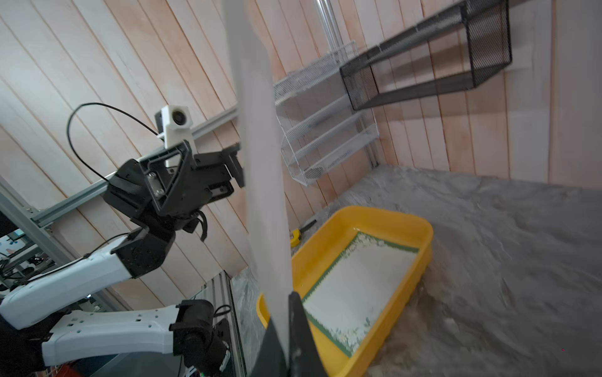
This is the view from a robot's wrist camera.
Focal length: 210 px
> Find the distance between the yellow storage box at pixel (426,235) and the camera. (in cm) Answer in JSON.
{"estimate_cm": 42.1}
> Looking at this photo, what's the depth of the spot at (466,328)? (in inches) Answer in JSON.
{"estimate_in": 12.6}
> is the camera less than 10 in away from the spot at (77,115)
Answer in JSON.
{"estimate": false}
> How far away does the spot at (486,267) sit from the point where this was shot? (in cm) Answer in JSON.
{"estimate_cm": 37.5}
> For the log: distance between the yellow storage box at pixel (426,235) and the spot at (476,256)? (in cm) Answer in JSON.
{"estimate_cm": 9.0}
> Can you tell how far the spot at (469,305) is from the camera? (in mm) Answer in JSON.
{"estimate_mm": 340}
